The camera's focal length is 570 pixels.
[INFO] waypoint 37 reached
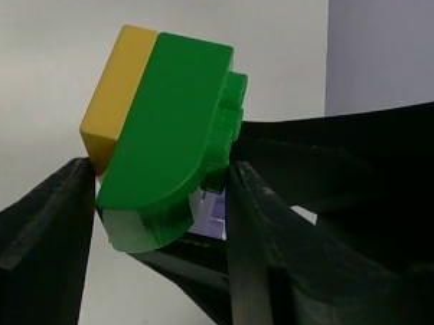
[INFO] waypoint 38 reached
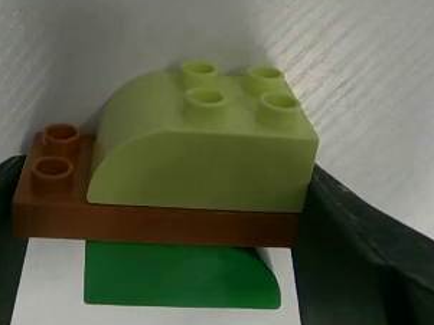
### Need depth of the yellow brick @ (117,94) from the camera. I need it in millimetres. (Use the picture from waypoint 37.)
132

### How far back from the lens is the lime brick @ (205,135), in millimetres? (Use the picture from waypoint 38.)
112

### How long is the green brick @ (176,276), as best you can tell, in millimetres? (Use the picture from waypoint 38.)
44

